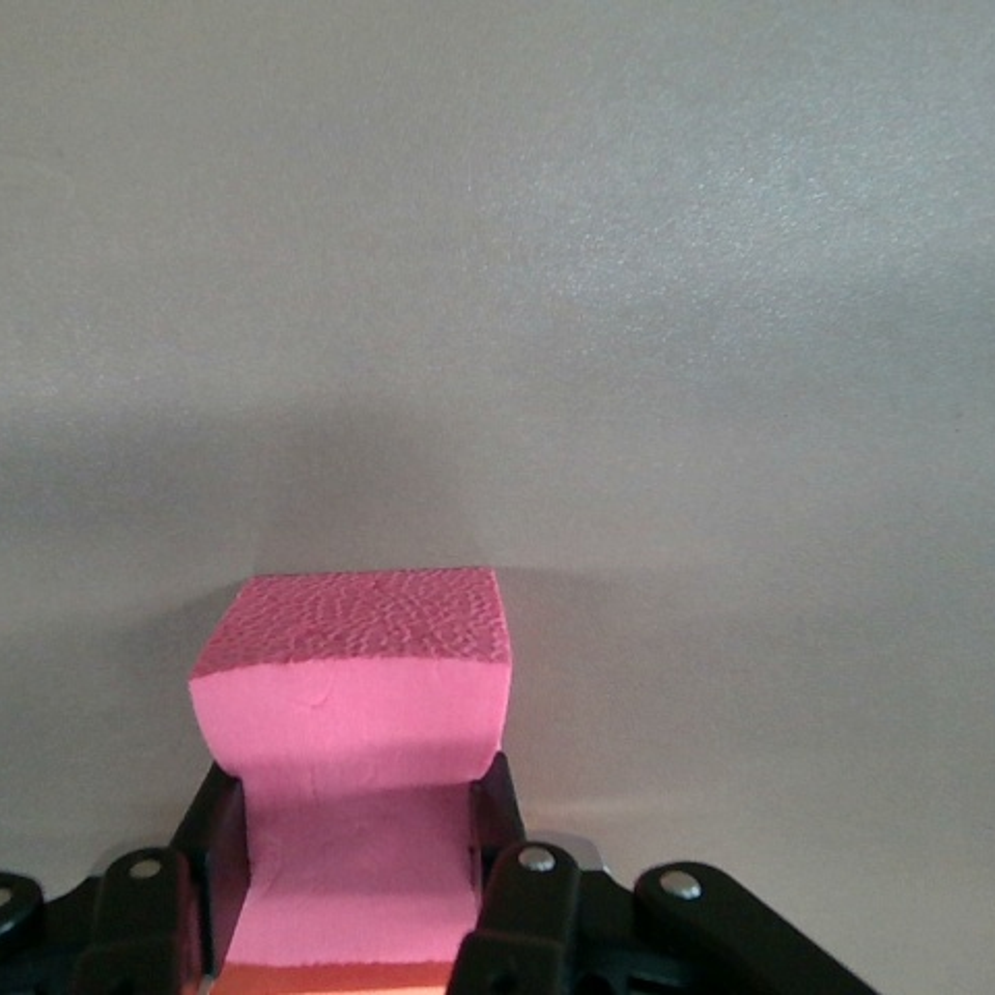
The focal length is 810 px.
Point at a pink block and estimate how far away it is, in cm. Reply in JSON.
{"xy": [351, 693], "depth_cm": 13.6}
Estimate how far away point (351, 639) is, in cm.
14.3
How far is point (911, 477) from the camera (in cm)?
18.8
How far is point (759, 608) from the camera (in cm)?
19.5
